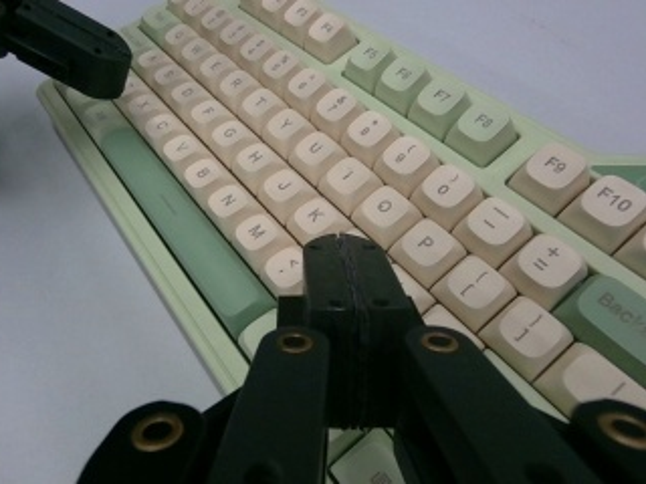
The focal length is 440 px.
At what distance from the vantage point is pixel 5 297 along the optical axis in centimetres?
18.5

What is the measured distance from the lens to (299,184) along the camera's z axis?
16.0cm

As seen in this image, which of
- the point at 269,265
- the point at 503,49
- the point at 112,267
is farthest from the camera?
the point at 503,49

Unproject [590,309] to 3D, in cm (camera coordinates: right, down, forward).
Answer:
(7.1, 1.8, 11.9)

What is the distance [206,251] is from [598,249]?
0.407 feet

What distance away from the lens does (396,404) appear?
7.4cm

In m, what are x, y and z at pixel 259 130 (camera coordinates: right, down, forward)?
(-0.027, -0.047, 0.181)

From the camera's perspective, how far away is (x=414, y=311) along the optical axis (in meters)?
0.076

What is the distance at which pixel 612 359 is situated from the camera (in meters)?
0.117

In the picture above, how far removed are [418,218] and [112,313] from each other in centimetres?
12.7

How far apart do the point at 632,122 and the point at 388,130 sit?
11.3 centimetres

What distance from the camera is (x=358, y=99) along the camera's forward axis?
180mm

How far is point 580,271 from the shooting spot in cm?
12.5

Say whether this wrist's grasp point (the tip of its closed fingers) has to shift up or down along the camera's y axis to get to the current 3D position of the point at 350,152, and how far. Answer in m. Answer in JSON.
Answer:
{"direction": "up", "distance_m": 0.042}

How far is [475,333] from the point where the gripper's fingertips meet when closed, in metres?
0.047

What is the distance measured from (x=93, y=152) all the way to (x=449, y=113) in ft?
0.505

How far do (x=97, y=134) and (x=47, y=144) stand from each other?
67mm

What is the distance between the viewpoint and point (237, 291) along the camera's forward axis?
14.2 centimetres

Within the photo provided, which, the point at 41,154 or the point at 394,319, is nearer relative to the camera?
the point at 394,319

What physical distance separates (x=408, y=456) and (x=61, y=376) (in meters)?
0.149

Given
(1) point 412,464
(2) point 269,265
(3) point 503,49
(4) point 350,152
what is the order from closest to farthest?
(1) point 412,464
(2) point 269,265
(4) point 350,152
(3) point 503,49

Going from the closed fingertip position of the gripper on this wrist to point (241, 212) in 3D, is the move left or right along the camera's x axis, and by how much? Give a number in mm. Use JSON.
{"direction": "left", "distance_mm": 32}

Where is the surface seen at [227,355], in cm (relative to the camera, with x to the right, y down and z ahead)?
(-3.0, 3.6, 13.6)

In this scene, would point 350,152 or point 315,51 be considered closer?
point 350,152

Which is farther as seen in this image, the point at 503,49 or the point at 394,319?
the point at 503,49

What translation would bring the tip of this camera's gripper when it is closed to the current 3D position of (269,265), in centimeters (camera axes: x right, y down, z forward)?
(-2.0, -0.1, 3.1)

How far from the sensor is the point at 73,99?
210mm
